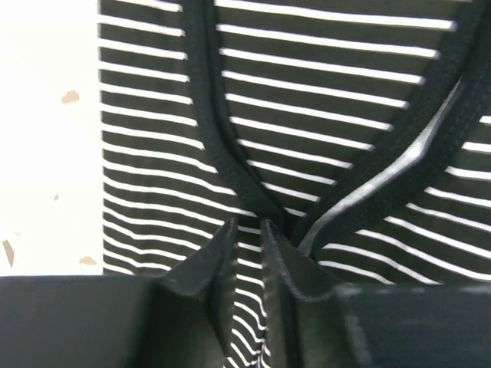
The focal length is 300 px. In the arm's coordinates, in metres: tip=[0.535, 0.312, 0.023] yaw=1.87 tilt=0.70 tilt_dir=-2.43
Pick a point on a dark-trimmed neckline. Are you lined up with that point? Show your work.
Dark-trimmed neckline: pixel (230, 165)
Going straight down, the gripper lands at: (251, 222)
Gap right in the image ≈ -0.009 m
Gap up in the image ≈ 0.030 m
Image right, in the arm's axes = (cos(yaw), sin(yaw)) = (cos(1.87), sin(1.87)) = (-0.295, 0.956)
Image up, in the arm's axes = (-sin(yaw), cos(yaw)) = (-0.956, -0.295)
Move = gap right · image right + gap up · image up = -0.009 · (-0.295, 0.956) + 0.030 · (-0.956, -0.295) = (-0.026, -0.017) m
New position = tip + move = (0.535, 0.312) + (-0.026, -0.017) = (0.509, 0.295) m
Length of the move = √((-0.026)² + (-0.017)²) = 0.031 m
Lined up (within 0.02 m)? 0.031 ≥ 0.02, so no
